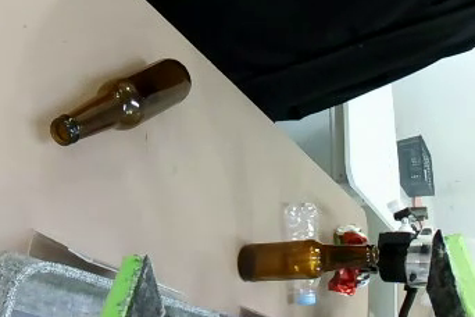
distance from camera to the brown bottle @ <127, 102> in centimeters? Digits only.
Answer: 48.6
width check, the brown bottle @ <127, 102> vs 8 cm: is it wider
Write 1 for yes and 0 for no.
Answer: 0
